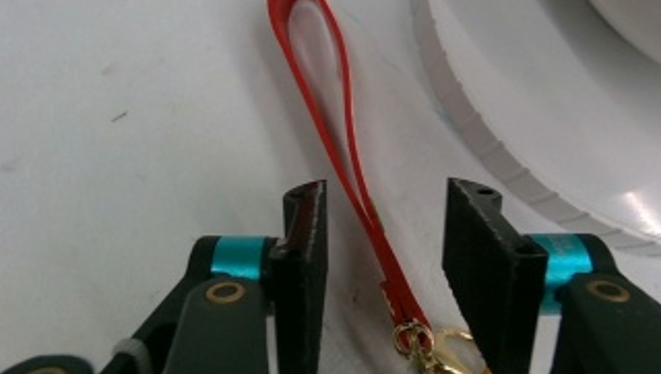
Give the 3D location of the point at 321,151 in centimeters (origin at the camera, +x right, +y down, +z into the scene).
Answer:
(-0.3, -1.0, 13.2)

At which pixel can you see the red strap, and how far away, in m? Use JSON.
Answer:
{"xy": [337, 131], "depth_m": 0.134}

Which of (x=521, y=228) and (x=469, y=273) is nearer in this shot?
(x=469, y=273)

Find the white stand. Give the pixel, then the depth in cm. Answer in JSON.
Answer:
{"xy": [523, 131], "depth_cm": 12.4}

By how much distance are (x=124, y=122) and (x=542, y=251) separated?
114 mm

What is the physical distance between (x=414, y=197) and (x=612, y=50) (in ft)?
0.239

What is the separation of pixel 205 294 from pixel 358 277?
65 millimetres

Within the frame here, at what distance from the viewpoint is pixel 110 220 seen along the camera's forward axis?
124 mm

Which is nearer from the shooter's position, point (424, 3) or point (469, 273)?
point (469, 273)

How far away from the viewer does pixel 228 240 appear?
0.261 ft

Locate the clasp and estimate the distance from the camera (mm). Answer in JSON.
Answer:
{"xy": [441, 366], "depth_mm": 107}

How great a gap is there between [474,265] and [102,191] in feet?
0.330

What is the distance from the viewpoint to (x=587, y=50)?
0.429ft

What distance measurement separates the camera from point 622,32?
114 millimetres

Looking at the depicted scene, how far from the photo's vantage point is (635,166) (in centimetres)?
12.5

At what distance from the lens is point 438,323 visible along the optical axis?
0.124m

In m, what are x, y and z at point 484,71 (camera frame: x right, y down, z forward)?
(0.044, -0.033, 0.127)

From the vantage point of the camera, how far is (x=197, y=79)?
134 millimetres

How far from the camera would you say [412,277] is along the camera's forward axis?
12.6cm
